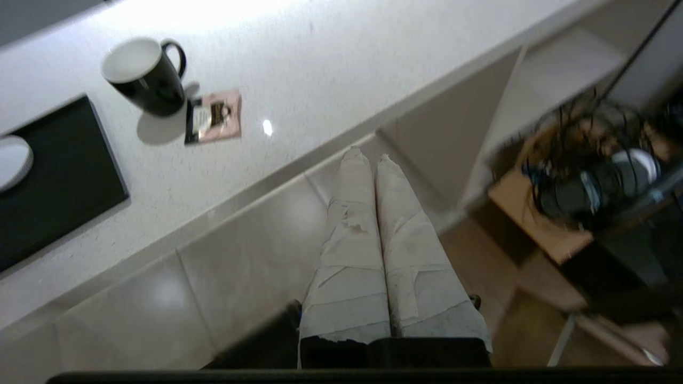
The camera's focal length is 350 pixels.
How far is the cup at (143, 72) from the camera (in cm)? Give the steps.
Real size ≈ 9.9 cm
Edges: (142, 109), (144, 38)
Size in the image = √((144 - 142)² + (109 - 38)²) = 71 px
Distance from the camera = focal length × real size / size in the image = 350 × 9.9 / 71 = 48.8 cm
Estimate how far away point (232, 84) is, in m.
0.554
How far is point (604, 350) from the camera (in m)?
1.077
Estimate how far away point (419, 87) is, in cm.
52.9
